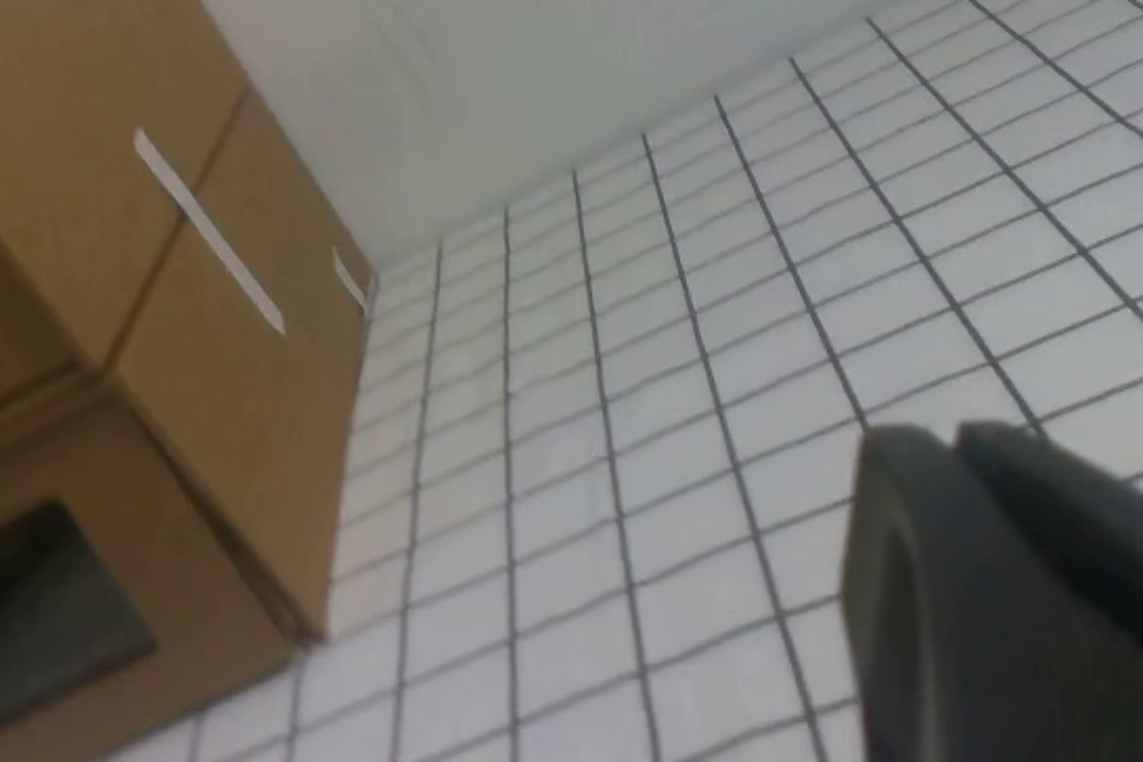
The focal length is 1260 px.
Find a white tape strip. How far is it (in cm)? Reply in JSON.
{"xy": [214, 241], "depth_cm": 60.2}
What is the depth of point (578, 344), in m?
0.60
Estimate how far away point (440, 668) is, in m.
0.46
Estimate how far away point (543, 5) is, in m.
0.75
